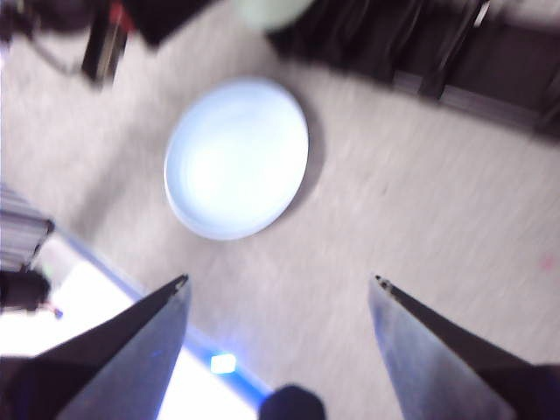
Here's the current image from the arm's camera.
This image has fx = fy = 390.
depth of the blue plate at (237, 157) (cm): 50.3
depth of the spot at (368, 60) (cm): 44.8
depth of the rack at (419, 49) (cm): 43.3
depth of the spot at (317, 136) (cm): 46.9
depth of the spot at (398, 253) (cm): 40.3
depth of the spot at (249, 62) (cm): 53.4
